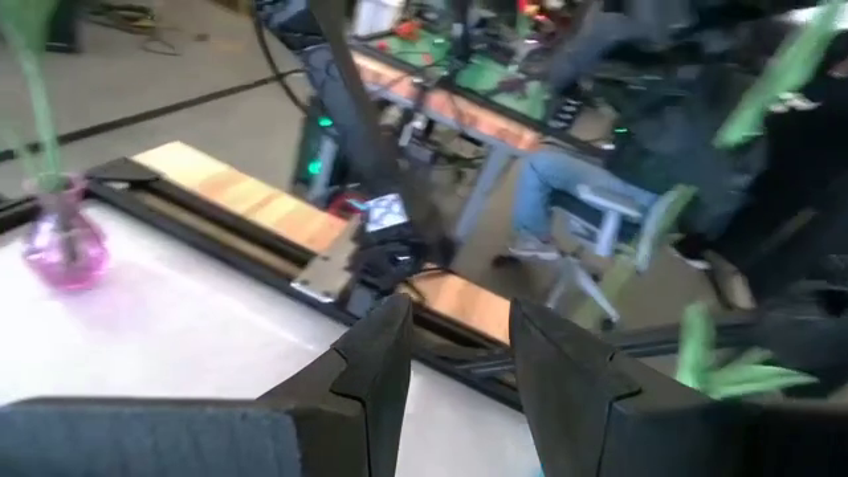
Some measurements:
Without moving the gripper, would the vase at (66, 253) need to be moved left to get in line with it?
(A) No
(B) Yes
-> A
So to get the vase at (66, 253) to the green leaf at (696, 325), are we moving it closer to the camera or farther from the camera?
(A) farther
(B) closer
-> B
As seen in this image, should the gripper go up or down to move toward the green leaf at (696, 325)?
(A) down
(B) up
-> A
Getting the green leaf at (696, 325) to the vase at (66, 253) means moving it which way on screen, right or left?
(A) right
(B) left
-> B
